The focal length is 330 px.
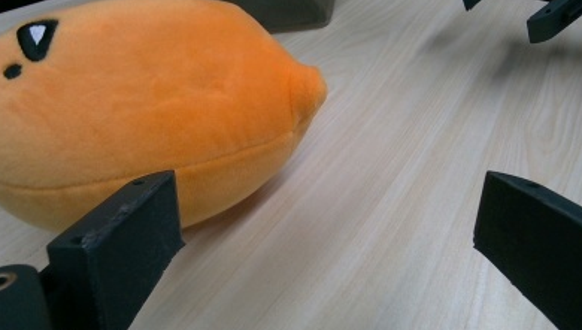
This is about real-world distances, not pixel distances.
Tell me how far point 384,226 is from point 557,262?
0.12 m

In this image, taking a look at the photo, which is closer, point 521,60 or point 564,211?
point 564,211

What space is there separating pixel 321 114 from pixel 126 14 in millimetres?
155

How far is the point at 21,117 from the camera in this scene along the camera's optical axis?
0.11m

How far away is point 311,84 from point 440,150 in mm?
129

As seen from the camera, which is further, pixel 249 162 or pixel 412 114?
pixel 412 114

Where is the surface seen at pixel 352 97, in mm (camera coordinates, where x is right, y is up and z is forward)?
(51, 55, 264)

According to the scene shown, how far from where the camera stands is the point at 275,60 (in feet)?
0.46

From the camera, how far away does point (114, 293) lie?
6.4 centimetres

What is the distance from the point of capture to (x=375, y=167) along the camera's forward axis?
21.2 centimetres

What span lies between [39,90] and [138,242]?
0.08m

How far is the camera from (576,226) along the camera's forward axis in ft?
0.21

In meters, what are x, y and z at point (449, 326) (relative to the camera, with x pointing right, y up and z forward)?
(0.073, -0.074, 0.147)

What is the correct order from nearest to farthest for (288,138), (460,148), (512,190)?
(512,190) → (288,138) → (460,148)

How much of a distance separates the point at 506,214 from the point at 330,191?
0.12m

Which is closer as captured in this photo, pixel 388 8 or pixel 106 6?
pixel 106 6

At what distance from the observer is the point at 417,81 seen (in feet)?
0.92

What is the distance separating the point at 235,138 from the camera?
5.05 inches

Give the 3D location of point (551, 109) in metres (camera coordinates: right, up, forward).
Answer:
(0.211, 0.045, 0.255)

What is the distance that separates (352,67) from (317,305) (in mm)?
213

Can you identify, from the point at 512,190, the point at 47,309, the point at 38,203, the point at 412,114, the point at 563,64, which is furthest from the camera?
the point at 563,64

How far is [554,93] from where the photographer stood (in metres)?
0.27

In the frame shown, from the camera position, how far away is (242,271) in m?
0.17
